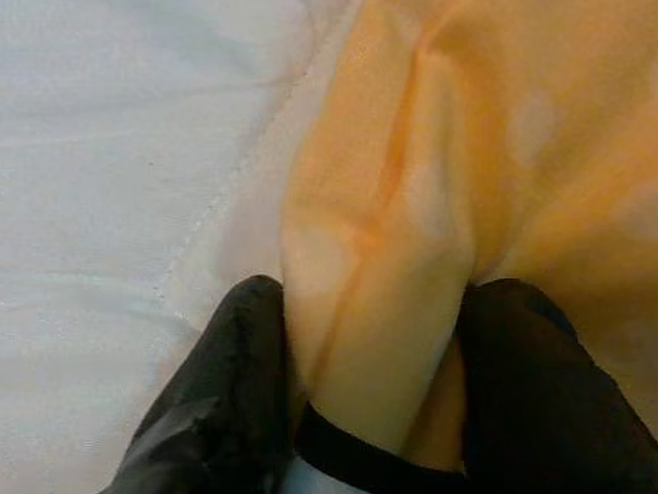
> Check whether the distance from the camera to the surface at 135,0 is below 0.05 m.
no
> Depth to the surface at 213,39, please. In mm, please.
107 mm
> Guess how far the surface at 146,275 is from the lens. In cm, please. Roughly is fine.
10 cm
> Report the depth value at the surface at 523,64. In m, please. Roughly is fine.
0.09 m
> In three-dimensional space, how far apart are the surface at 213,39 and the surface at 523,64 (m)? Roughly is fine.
0.06 m
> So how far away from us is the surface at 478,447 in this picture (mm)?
74 mm
